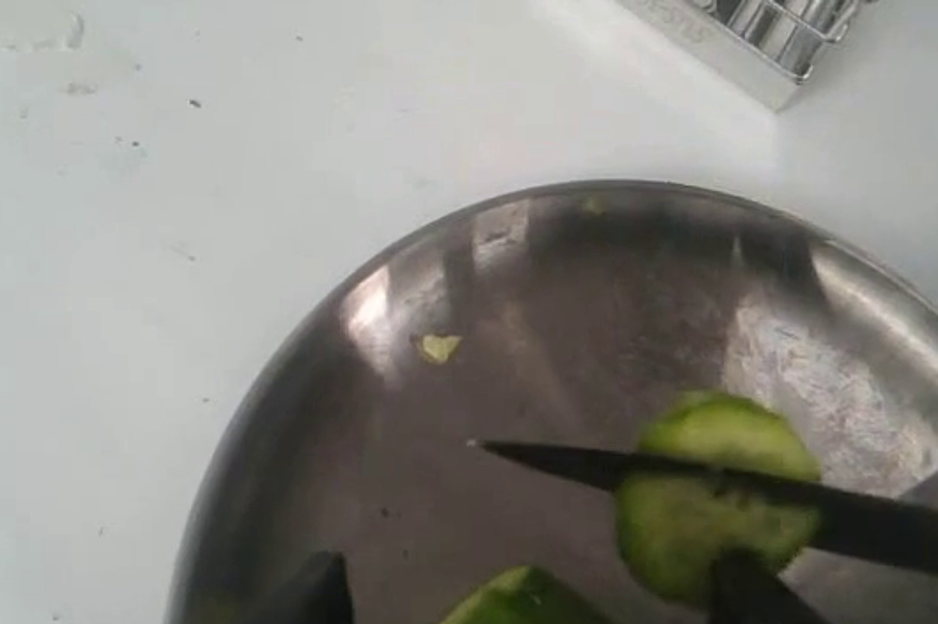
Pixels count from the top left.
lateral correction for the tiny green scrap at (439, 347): 2.3 centimetres to the left
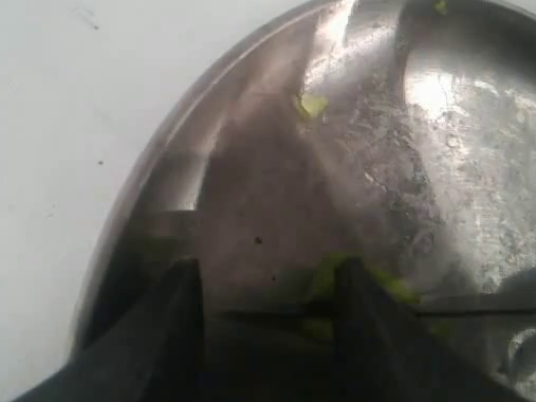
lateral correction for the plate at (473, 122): 6.3 centimetres to the right
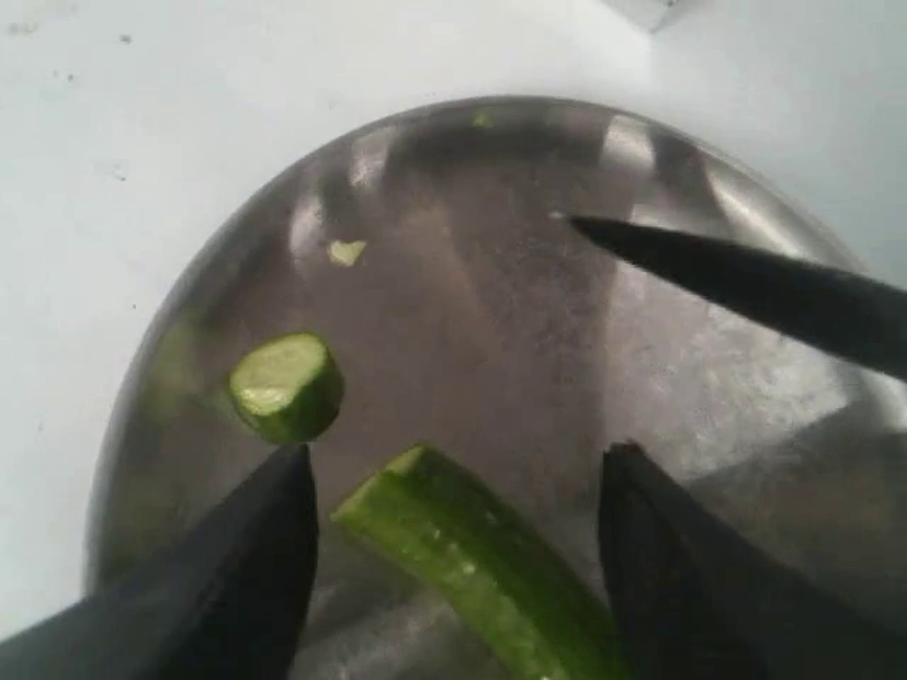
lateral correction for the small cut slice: 4.2 centimetres to the left
